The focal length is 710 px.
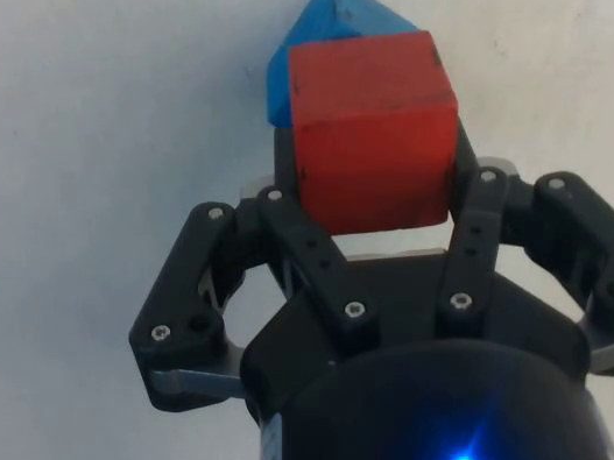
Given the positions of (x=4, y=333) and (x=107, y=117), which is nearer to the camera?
(x=107, y=117)

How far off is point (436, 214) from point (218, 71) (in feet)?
0.480

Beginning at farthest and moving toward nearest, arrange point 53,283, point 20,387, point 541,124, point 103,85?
point 20,387
point 53,283
point 541,124
point 103,85

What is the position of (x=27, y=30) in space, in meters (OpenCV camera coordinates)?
(-0.119, -0.084, 0.302)

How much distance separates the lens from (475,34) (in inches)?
12.23

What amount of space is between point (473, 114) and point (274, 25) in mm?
102

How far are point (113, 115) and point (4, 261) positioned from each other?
0.116 m

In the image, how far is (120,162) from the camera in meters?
0.345

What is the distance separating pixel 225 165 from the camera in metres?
0.349

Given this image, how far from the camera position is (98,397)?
0.461 metres

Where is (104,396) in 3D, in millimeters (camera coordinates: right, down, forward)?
(-133, 110, 460)

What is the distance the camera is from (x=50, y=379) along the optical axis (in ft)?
1.469

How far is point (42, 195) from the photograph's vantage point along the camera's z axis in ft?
1.167

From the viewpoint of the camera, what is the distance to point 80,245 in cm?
37.8

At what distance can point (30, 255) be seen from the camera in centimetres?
38.1

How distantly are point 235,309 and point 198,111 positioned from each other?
0.432 ft

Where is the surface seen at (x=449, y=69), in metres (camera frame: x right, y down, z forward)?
(0.063, -0.071, 0.321)

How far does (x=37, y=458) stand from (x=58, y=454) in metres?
0.017

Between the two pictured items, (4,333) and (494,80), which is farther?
(4,333)

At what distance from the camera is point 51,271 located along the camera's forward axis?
389mm

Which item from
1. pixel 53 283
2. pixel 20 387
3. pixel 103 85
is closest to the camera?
pixel 103 85

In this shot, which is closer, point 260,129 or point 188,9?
point 188,9

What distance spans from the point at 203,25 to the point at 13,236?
0.523ft
